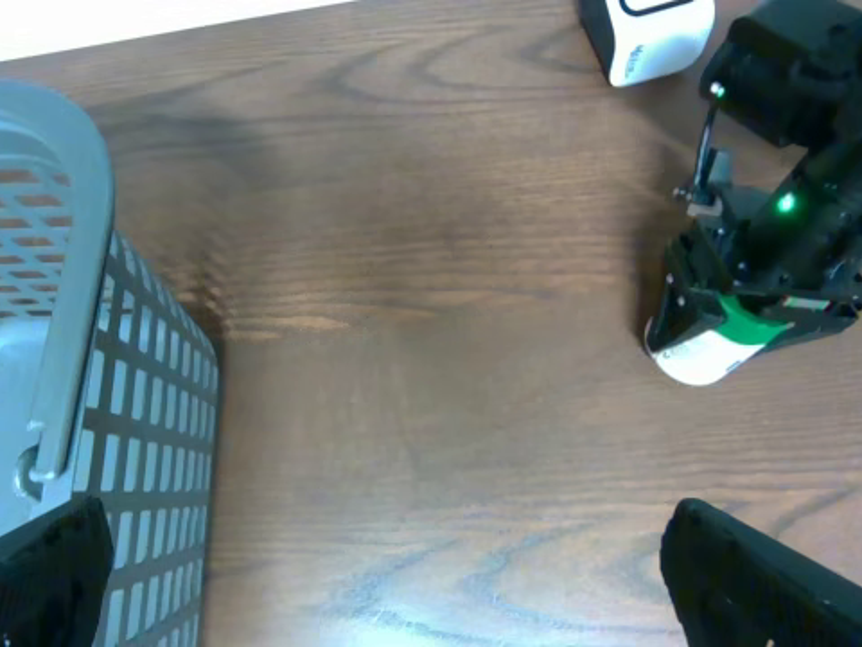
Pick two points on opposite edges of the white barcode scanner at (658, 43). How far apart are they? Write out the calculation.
True span ≈ 9.4 cm
Opposite edges: (593, 43), (704, 43)
Span in the image = 704 − 593 = 111 px
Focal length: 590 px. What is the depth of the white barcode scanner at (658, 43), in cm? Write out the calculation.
Depth = focal length × true span ÷ span in the image = 590 × 9.4 ÷ 111 = 50.0 cm
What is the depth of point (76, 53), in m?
0.621
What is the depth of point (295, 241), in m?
0.533
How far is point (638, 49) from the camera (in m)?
0.506
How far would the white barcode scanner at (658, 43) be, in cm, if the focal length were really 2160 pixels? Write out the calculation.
Depth = focal length × true span ÷ span in the image = 2160 × 9.4 ÷ 111 = 182.9 cm
